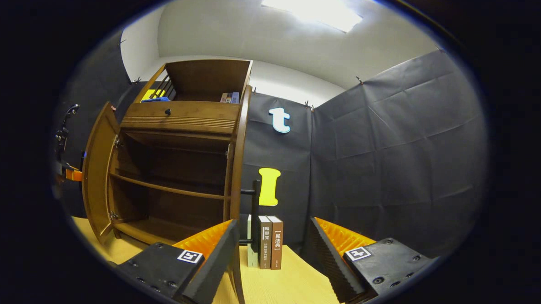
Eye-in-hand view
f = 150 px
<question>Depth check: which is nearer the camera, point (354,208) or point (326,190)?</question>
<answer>Closer: point (354,208)</answer>
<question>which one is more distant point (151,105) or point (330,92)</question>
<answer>Point (330,92) is the farther one.</answer>
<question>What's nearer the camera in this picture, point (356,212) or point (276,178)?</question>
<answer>It looks like point (356,212) is nearer.</answer>
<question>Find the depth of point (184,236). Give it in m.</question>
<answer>Its depth is about 0.632 meters.</answer>
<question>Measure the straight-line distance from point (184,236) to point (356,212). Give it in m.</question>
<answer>It's about 1.064 meters.</answer>
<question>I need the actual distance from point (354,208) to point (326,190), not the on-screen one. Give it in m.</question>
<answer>approx 0.299 meters</answer>
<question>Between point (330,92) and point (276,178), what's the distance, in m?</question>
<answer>I get 2.163 meters.</answer>
